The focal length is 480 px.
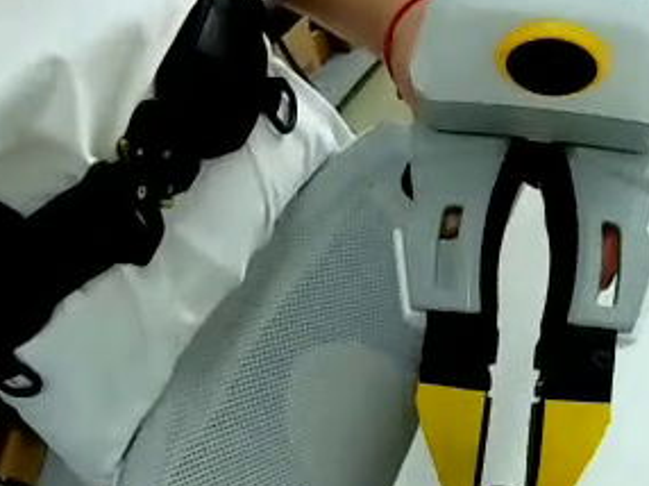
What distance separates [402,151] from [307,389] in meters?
0.19

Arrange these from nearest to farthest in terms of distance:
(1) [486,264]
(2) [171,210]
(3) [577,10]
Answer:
(3) [577,10] < (1) [486,264] < (2) [171,210]

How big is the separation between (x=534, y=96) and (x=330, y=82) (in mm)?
1844

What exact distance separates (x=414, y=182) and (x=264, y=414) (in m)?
0.23

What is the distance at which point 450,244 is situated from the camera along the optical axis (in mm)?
140

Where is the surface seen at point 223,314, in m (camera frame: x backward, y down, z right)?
(-0.307, 0.044, -0.067)

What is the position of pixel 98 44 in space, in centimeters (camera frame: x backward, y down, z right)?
(-17.1, -7.9, -9.8)

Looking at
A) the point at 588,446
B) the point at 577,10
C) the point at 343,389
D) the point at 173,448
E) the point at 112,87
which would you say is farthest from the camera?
the point at 343,389

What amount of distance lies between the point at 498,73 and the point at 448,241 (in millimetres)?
53

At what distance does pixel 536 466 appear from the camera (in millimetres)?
115

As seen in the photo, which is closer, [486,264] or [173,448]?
[486,264]

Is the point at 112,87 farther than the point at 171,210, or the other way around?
the point at 171,210

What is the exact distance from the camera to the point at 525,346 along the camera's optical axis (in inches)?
13.62

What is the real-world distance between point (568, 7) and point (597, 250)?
0.07m

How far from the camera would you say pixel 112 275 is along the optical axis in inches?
8.33

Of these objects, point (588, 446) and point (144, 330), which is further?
point (144, 330)

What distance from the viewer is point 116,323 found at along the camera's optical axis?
0.723 feet

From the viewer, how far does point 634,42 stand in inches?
3.29

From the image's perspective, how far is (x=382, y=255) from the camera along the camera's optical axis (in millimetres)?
373

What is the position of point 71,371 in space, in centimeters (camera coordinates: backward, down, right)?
(-21.1, 5.7, -13.1)

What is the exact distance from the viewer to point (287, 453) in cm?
31.9

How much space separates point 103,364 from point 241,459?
0.413 feet

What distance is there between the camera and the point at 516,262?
39.4 centimetres
